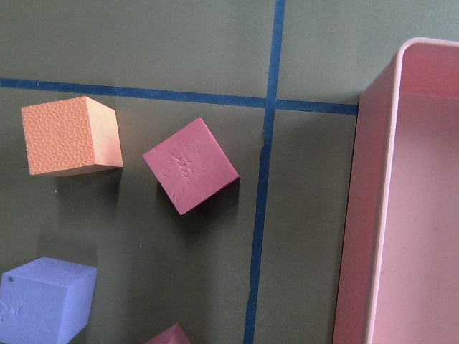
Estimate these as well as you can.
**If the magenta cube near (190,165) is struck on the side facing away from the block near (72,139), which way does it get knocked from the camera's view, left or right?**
left

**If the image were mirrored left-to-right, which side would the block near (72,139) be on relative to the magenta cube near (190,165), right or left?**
right

